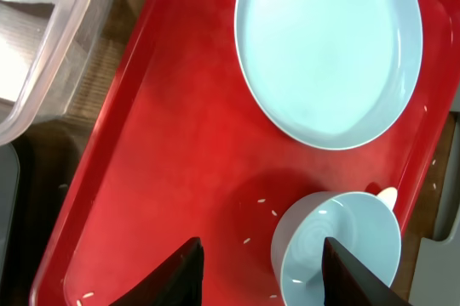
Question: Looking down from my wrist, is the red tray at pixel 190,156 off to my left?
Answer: Yes.

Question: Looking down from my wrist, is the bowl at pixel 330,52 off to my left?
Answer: No.

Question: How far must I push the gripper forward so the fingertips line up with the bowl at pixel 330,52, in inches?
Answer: Around 7.5 in.

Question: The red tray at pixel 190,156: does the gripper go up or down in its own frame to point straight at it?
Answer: Down.

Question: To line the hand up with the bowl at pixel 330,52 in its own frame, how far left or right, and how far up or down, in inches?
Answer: Right: 2.3 in, up: 1.8 in.

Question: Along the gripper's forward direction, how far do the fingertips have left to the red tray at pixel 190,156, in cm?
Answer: Around 11.9 cm.

